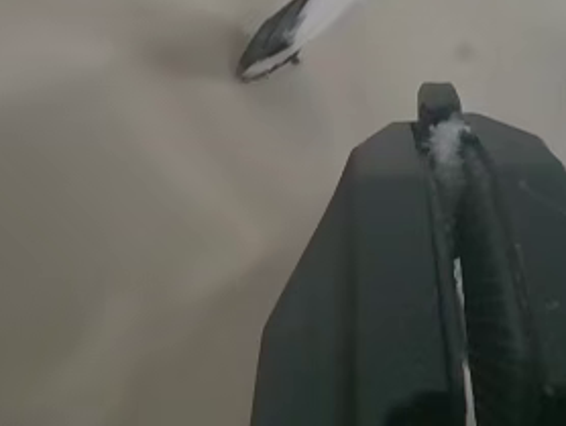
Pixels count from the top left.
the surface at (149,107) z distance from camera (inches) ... 5.5
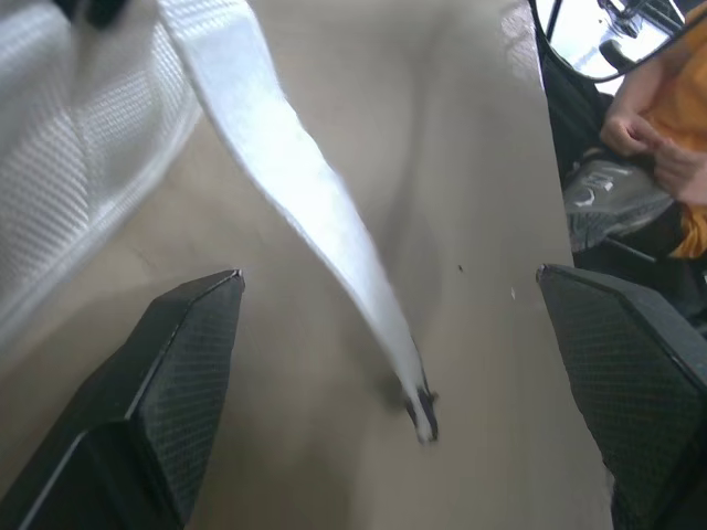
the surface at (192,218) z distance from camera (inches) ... 4.3
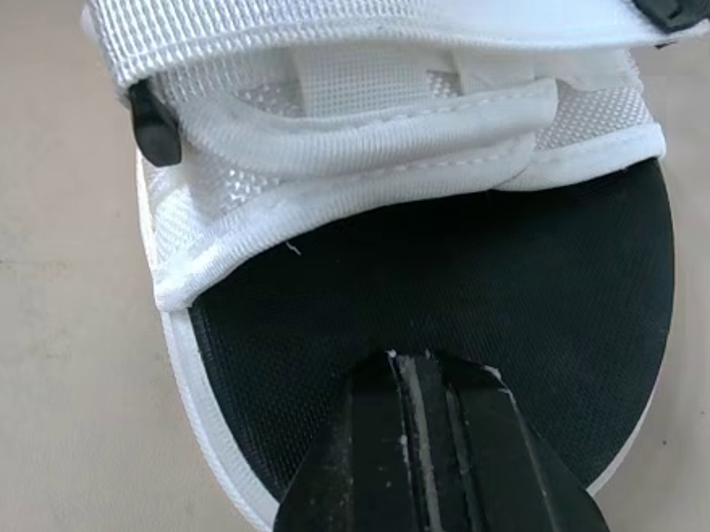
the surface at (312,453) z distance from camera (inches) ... 2.7
